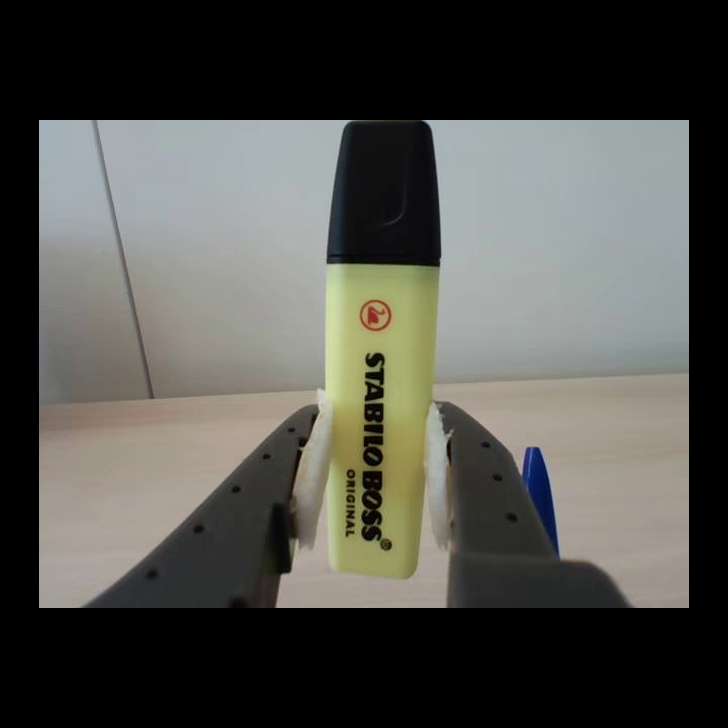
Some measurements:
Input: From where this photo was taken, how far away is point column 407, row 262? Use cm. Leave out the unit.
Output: 10.6
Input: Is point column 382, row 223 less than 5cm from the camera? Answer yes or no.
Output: No.
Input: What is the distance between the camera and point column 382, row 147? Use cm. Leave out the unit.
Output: 10.4
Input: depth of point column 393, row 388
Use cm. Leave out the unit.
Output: 11.4
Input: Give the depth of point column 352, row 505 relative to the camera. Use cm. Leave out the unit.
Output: 12.3
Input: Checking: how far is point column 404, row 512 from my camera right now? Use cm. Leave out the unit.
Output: 12.2
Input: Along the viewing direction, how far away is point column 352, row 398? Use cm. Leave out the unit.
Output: 11.6
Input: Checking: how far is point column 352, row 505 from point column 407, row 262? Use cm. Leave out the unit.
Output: 8.2
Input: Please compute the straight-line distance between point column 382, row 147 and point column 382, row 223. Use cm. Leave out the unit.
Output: 2.2
